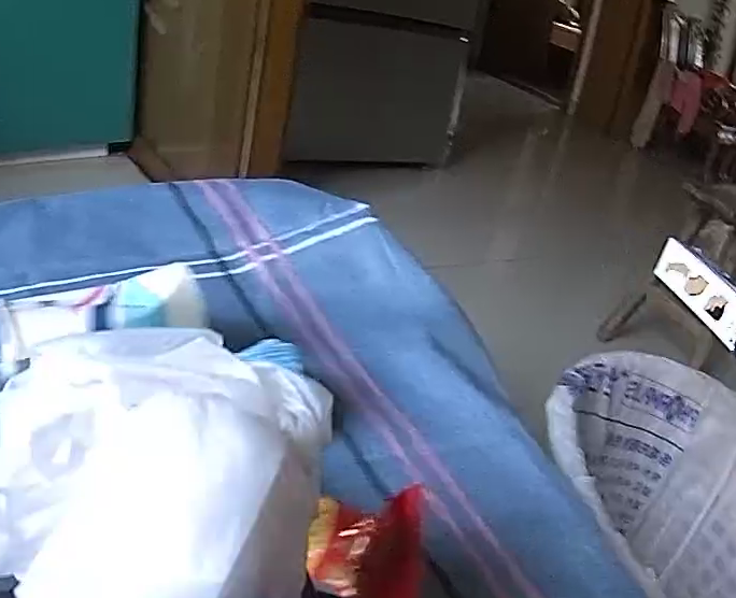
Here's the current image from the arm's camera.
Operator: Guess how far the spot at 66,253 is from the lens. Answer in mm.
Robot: 372
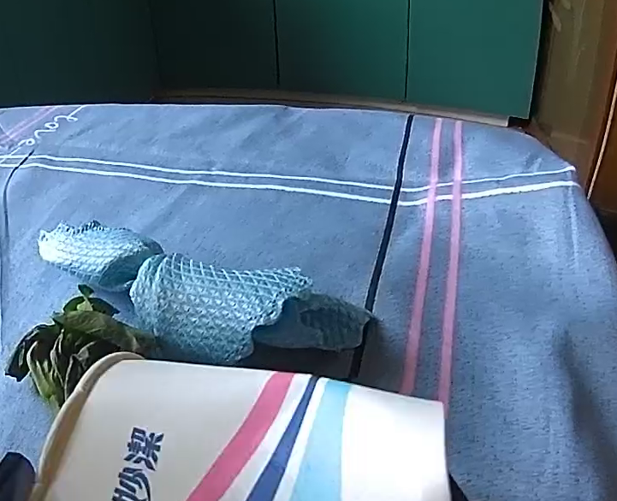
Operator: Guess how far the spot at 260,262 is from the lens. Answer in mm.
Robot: 250
